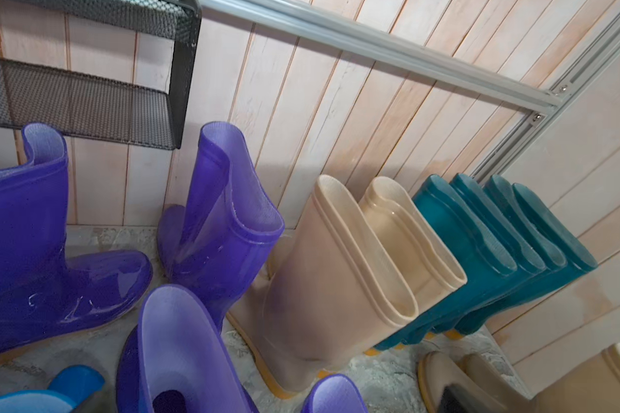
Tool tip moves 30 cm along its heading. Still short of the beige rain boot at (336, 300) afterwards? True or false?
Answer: False.
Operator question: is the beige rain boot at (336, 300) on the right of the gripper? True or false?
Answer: True.
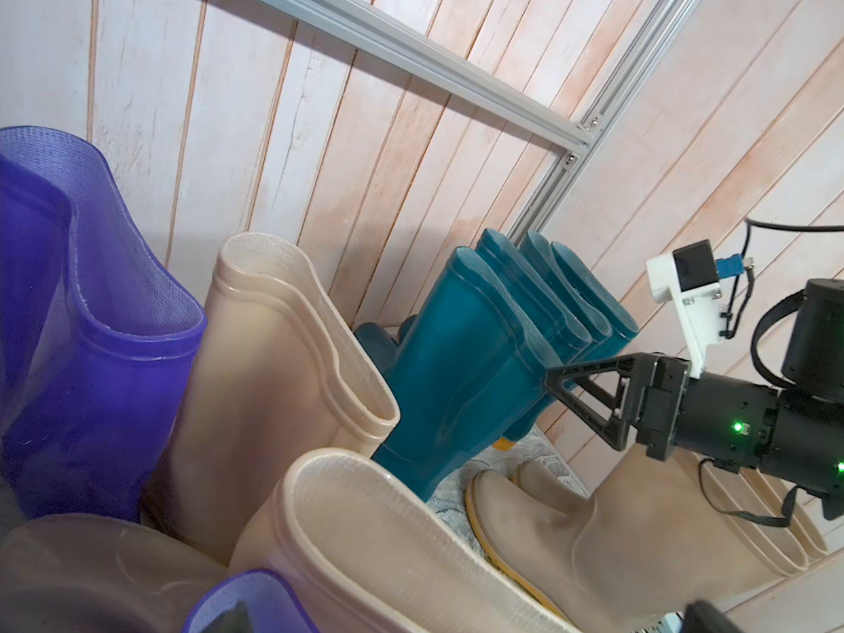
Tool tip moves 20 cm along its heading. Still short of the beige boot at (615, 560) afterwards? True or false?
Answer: True.
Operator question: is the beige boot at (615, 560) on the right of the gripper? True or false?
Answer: True.
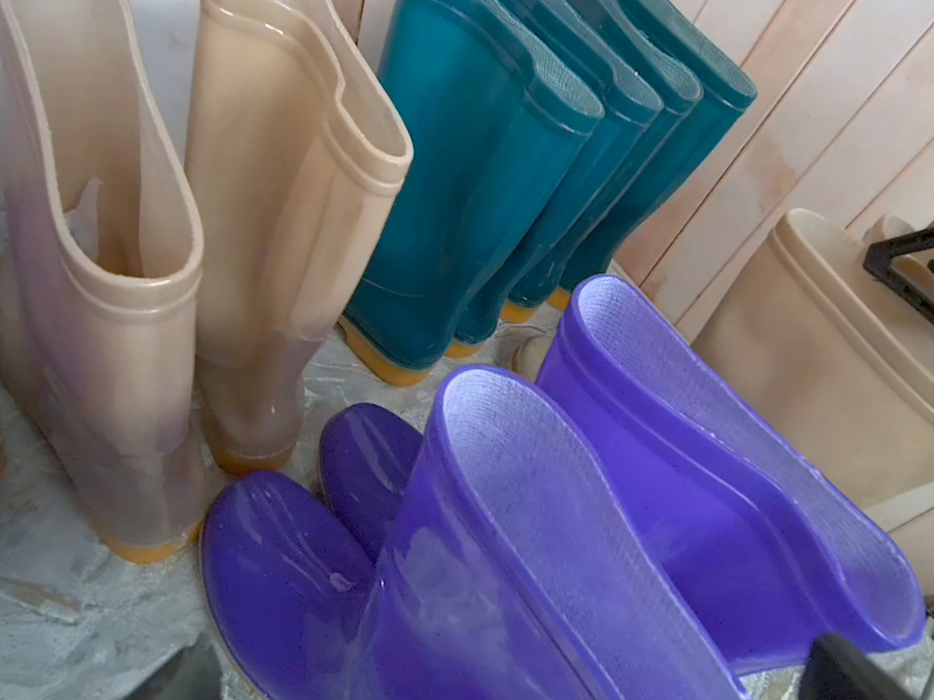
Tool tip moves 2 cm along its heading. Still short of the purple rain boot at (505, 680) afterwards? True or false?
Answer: True.
